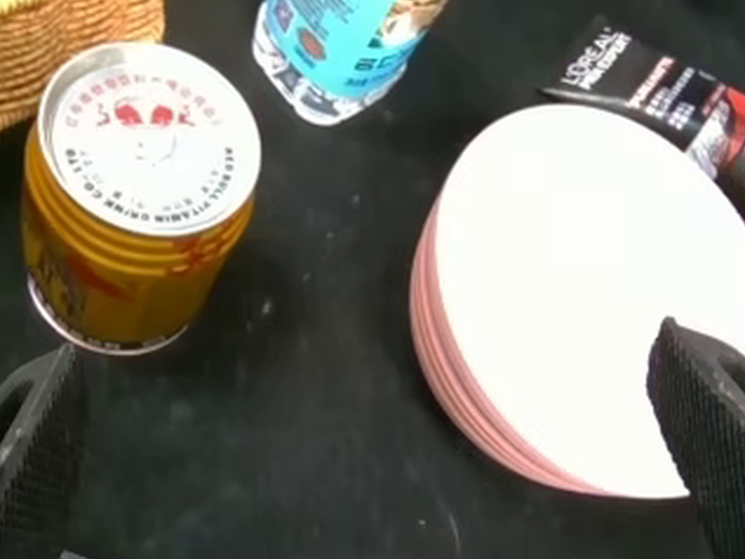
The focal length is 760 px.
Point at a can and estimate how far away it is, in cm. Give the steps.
Pixel: (142, 151)
Opposite edges: (23, 183), (249, 215)
Size in the image = √((249 - 23)² + (215 - 183)²) = 228 px
Actual size ≈ 6.2 cm
Distance from the camera = focal length · actual size / size in the image = 760 · 6.2 / 228 = 20.7 cm
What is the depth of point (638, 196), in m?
0.291
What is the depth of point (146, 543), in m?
0.257
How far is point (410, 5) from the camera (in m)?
0.277
